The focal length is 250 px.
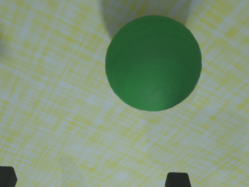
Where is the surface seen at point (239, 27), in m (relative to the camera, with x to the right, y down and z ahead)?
(0.058, -0.033, 0.129)

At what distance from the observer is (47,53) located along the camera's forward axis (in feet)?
0.44

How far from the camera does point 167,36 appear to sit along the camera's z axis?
0.10m

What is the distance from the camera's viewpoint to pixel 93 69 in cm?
14.0

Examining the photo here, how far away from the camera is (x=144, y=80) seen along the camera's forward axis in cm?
9.6

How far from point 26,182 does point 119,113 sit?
0.11 metres

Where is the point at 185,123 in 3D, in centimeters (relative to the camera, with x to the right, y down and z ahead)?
(4.0, 2.0, 16.9)

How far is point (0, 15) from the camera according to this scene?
119mm

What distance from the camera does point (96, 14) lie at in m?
0.12

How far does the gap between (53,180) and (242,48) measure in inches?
6.63

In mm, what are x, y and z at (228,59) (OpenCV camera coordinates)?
(57, -18, 141)

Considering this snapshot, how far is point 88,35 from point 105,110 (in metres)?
0.05

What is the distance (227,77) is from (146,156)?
0.08 meters

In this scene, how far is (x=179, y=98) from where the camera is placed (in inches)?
4.07

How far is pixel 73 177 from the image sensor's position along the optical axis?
0.667ft

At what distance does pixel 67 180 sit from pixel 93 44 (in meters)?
0.13

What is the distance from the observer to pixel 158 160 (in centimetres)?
19.3
